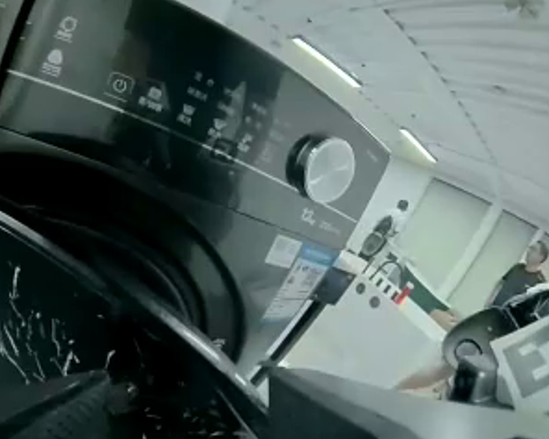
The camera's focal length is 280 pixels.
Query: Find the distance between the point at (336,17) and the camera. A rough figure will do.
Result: 296 cm.
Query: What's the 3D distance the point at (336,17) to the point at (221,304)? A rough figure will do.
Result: 368 cm.
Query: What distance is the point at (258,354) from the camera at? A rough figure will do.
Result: 38 cm.
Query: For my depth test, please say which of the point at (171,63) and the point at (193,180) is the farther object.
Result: The point at (193,180).
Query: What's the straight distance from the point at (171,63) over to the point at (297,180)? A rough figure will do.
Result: 15 cm.
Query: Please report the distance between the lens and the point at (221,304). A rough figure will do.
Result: 30 cm.
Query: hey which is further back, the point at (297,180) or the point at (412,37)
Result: The point at (412,37).
